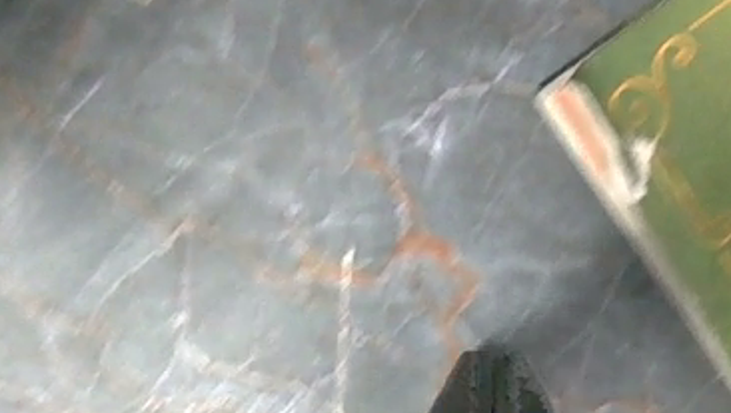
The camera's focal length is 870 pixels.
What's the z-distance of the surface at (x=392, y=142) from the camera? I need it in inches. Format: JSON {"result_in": 5.8}
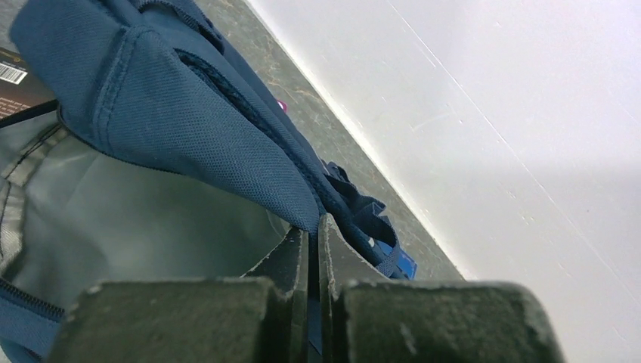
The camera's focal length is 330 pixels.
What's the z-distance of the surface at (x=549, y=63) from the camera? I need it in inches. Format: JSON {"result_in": 20.7}
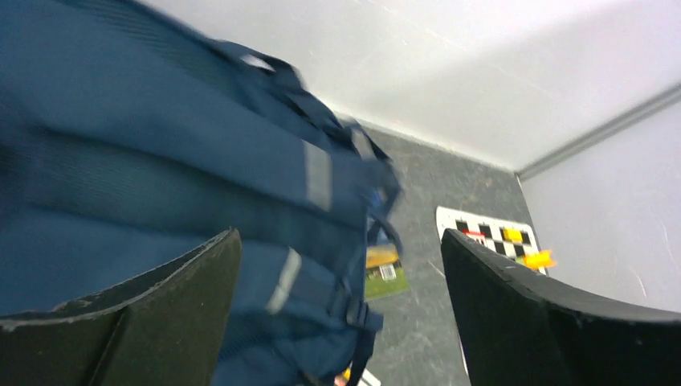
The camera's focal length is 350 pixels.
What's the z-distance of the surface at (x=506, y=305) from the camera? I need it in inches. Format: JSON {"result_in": 3.5}
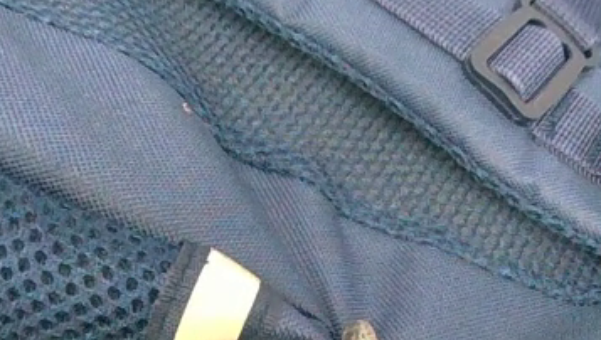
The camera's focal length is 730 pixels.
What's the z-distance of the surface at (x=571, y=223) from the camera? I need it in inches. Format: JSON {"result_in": 6.3}
